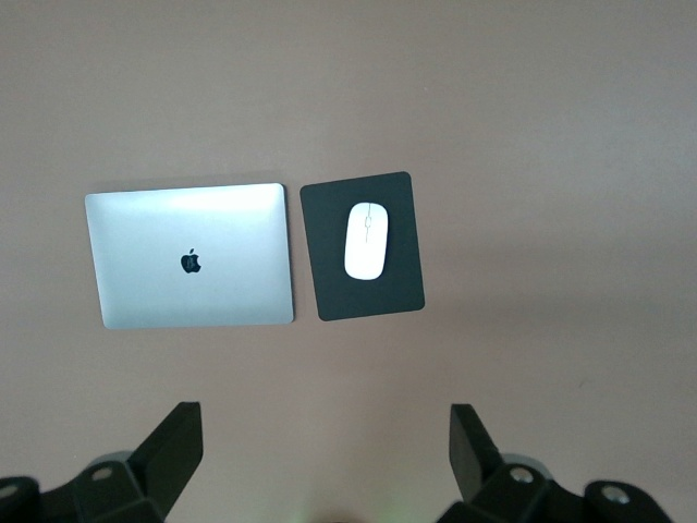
Measured in 3D, the distance from the spot at pixel (480, 466) to the spot at pixel (298, 372) is 0.58 m.
From the viewpoint of this photo, the spot at pixel (298, 372) is 0.67 m away.
The actual distance between the spot at pixel (127, 20) and the spot at pixel (76, 327) is close to 0.47 m.
